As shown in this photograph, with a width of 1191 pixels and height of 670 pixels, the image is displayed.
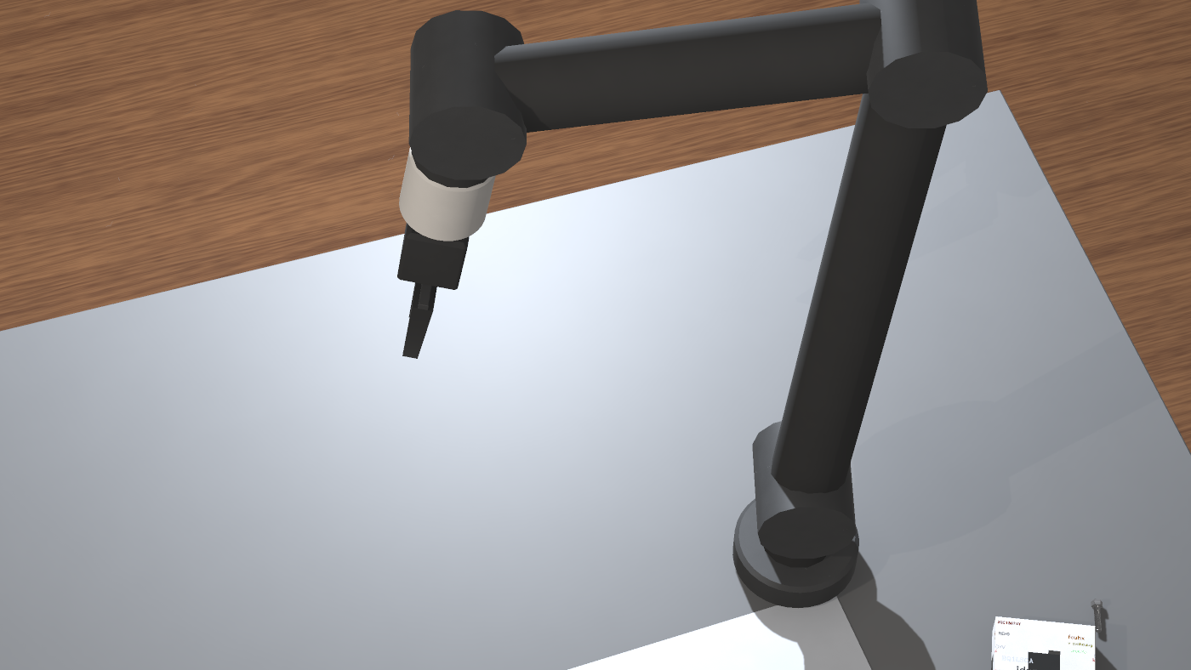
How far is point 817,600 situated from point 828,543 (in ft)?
0.28

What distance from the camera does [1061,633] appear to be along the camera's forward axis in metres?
2.81

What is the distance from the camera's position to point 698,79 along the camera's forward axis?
229.6 centimetres

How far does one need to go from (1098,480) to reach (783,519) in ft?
1.22

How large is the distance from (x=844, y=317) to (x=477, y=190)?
1.110 feet

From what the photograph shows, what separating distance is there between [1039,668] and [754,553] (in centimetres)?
28.0

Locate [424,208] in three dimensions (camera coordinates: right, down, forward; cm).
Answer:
(-13.3, -9.9, 241.3)

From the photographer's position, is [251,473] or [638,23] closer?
[251,473]

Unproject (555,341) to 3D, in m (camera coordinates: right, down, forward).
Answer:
(-0.040, 0.006, 3.030)

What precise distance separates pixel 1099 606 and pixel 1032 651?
9.6 cm

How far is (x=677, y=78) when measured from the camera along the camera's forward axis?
7.539ft

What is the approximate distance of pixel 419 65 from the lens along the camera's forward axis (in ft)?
7.67

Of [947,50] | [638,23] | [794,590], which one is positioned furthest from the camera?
[638,23]

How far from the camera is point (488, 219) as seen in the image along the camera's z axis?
10.226 ft

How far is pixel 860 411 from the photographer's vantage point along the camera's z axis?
2654 millimetres

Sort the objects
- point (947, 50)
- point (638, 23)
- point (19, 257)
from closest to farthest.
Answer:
point (947, 50) → point (19, 257) → point (638, 23)

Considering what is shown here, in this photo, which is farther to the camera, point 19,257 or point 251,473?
point 19,257

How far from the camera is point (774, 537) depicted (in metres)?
2.77

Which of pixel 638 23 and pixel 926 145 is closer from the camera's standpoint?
pixel 926 145

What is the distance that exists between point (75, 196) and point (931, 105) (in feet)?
6.59

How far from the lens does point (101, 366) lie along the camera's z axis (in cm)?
300.1

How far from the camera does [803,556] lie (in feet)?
9.18

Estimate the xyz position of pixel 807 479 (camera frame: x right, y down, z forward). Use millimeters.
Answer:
(187, 128, 2723)
